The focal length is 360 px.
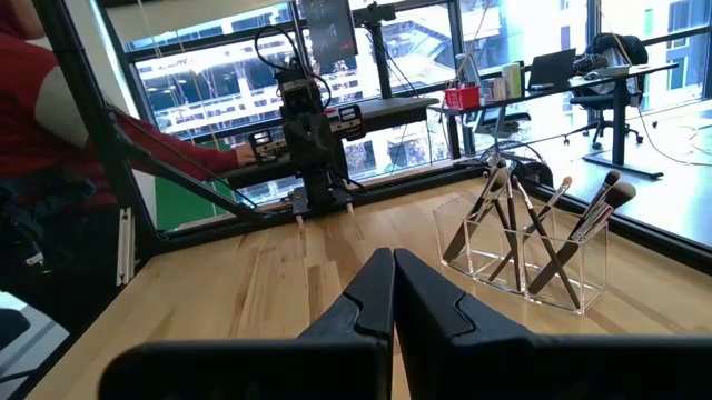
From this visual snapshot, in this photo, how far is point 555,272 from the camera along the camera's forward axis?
1.204 ft

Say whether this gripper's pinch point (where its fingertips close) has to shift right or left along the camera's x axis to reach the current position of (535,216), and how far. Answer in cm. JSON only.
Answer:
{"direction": "right", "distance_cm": 17.6}

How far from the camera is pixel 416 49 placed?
3.448 m

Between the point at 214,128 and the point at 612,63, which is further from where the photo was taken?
the point at 214,128

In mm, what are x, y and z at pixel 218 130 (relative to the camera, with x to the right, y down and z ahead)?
(-1364, -665, 3395)

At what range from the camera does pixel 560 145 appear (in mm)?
3495

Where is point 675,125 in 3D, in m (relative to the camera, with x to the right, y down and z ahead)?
(3.025, -0.734, 3.447)

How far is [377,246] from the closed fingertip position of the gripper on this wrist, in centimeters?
46.5

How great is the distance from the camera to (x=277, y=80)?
0.620 m

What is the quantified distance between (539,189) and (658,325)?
341mm

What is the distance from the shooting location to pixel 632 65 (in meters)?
2.788

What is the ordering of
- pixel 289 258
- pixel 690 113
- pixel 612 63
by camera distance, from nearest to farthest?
1. pixel 289 258
2. pixel 612 63
3. pixel 690 113

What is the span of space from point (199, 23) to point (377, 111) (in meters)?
2.738

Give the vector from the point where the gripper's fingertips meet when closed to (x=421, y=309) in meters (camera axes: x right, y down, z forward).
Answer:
(0.001, 0.004, -0.036)

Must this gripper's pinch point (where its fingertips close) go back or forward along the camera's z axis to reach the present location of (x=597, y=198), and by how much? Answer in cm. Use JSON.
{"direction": "forward", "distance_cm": 23.4}

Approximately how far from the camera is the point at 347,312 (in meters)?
0.066

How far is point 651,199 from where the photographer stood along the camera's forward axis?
7.469 ft

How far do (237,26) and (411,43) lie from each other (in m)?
1.597

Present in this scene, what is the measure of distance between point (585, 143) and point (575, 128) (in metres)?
0.180

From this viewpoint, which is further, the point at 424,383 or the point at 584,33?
the point at 584,33

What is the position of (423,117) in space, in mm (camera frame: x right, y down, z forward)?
(201, -278, 1196)

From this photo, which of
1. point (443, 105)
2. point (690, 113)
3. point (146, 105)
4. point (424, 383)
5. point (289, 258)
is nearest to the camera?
point (424, 383)

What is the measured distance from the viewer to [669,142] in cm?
307.5

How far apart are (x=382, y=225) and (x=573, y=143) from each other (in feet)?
11.676

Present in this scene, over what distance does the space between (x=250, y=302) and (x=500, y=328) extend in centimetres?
47.3

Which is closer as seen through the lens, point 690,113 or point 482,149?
point 482,149

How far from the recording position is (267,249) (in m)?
0.650
